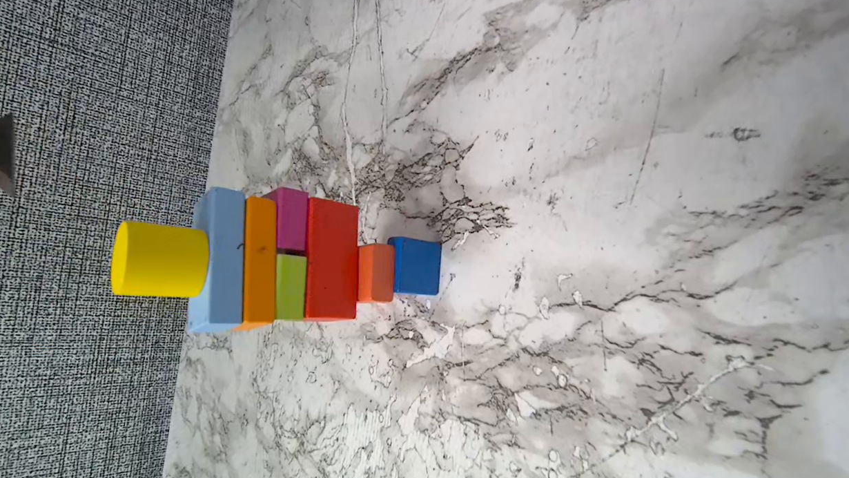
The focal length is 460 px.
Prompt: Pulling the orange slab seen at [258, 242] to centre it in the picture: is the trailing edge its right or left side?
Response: left

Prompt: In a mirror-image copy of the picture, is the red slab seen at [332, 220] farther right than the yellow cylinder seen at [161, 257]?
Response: no

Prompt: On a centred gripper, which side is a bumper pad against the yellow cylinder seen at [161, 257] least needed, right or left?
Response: right

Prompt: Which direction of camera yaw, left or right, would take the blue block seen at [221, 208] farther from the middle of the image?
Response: right

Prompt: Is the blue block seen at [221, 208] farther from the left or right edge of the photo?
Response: right

